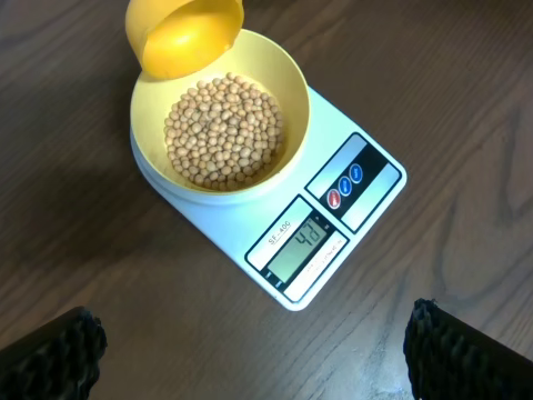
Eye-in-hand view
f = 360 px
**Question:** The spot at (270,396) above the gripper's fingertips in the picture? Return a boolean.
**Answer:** false

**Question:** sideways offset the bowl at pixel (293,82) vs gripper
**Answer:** 28 mm right

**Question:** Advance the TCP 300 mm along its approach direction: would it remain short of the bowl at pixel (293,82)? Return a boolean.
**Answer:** false

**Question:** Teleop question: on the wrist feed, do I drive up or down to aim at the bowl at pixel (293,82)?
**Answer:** up

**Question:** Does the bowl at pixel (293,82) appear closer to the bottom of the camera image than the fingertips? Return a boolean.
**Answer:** false

